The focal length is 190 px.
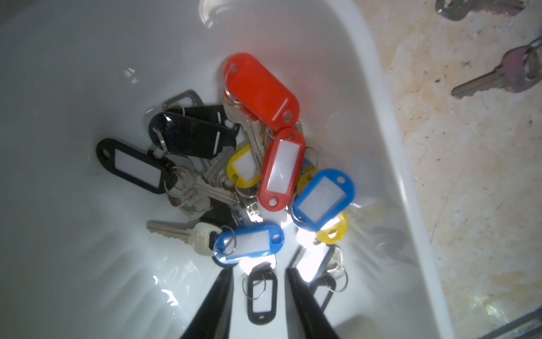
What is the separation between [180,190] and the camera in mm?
117

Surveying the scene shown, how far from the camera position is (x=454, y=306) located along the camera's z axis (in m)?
0.15

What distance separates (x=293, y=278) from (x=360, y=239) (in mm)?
74

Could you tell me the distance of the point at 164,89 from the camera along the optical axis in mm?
113

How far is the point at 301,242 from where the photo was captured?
136 mm

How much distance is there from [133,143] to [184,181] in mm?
39

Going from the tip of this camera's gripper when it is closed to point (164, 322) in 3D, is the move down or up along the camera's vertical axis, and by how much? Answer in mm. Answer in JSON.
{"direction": "down", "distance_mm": 51}

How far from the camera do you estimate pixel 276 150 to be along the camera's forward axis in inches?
4.36

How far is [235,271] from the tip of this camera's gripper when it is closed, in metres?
0.05

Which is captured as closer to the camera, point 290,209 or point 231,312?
point 231,312

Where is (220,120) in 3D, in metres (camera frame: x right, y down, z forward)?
(-0.027, -0.028, 0.114)

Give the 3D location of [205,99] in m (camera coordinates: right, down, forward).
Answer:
(-0.036, -0.040, 0.115)

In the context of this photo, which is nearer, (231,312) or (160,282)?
(231,312)

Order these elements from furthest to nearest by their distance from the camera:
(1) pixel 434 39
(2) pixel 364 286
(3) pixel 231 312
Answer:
(2) pixel 364 286
(1) pixel 434 39
(3) pixel 231 312

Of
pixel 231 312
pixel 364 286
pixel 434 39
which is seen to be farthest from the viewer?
pixel 364 286

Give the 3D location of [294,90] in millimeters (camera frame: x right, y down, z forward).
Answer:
(17, -44, 114)

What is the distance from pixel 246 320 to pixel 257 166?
11.6 centimetres

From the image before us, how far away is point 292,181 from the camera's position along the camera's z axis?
115 mm

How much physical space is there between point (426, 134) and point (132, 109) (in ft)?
0.62

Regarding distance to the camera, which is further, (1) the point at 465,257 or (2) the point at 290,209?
(1) the point at 465,257

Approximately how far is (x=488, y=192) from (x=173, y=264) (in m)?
0.23

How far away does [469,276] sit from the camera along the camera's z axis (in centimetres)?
15.0

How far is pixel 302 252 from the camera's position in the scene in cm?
13.8

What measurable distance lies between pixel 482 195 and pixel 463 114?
5.8 centimetres

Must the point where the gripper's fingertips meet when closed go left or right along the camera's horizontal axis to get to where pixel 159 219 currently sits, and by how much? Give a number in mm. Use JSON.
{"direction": "left", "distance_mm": 72}

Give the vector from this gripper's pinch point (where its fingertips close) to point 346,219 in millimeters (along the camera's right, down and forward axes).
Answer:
(55, -19, 32)

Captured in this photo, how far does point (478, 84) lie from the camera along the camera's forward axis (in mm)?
122
